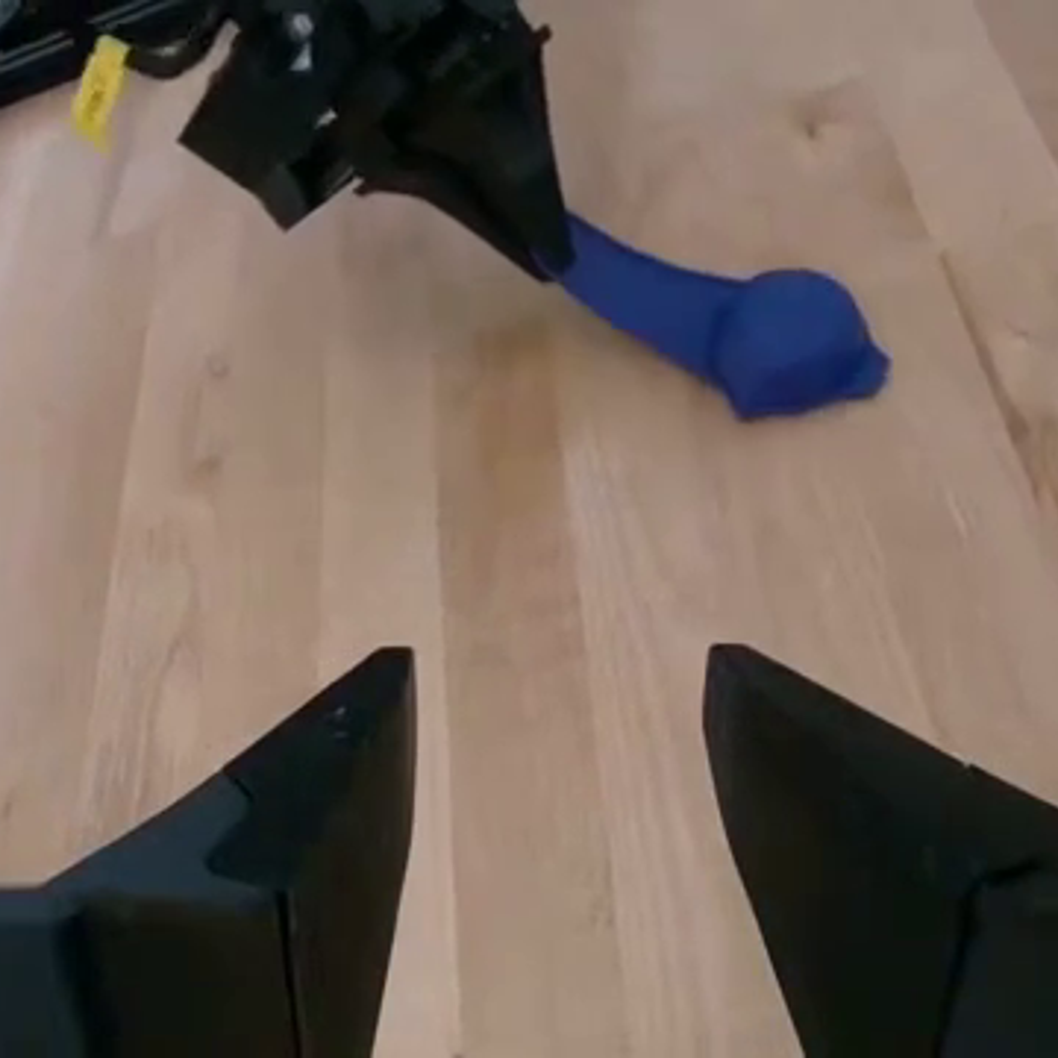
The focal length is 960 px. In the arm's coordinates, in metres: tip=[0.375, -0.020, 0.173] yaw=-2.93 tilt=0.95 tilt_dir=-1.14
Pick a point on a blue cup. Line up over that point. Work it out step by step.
Blue cup: pixel (753, 324)
Spot straight below the gripper: (716, 951)
Error right in the image ≈ 0.039 m
Error up in the image ≈ 0.183 m
Image right, in the arm's axes = (cos(yaw), sin(yaw)) = (cos(-2.93), sin(-2.93)) = (-0.978, -0.210)
Image up, in the arm's axes = (-sin(yaw), cos(yaw)) = (0.210, -0.978)
Move = error right × image right + error up × image up = 0.039 × (-0.978, -0.210) + 0.183 × (0.210, -0.978) = (0.000, -0.187) m
Goal = tip + move = (0.375, -0.020) + (0.000, -0.187) = (0.375, -0.207) m
Distance to move = √(0.000² + (-0.187)²) = 0.187 m
Lined up to begin with (within 0.02 m)? 0.187 ≥ 0.02, so no
